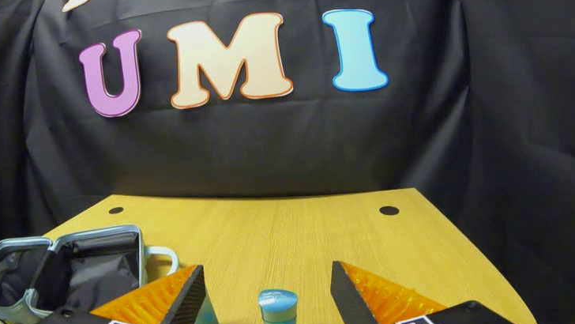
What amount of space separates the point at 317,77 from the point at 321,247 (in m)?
0.527

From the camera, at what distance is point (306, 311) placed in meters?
0.346

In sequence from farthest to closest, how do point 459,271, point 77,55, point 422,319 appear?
point 77,55
point 459,271
point 422,319

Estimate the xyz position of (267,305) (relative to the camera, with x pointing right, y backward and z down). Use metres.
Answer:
(-0.017, -0.214, 0.161)

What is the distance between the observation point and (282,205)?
73.3 centimetres

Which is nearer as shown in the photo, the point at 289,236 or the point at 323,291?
the point at 323,291

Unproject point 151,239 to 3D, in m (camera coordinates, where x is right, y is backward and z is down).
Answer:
(-0.347, -0.560, 0.229)

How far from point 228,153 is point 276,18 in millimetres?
519

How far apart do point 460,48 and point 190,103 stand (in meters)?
0.958

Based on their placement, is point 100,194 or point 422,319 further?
point 100,194

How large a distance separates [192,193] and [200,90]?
0.382 meters

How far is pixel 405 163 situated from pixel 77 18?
1459mm

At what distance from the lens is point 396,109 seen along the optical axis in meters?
0.713

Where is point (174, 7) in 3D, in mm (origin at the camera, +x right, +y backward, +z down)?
(-381, -663, -612)

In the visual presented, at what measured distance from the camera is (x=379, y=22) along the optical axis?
67.1cm

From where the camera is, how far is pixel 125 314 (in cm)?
7.5

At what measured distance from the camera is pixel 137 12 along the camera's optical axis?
65.0 cm

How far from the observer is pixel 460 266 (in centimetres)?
38.1

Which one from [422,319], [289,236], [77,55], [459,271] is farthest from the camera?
[77,55]

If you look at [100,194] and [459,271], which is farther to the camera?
[100,194]

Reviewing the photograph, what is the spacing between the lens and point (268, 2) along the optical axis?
0.688 meters

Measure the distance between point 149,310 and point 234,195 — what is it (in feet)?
2.377

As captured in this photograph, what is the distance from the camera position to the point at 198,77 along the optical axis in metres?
0.713
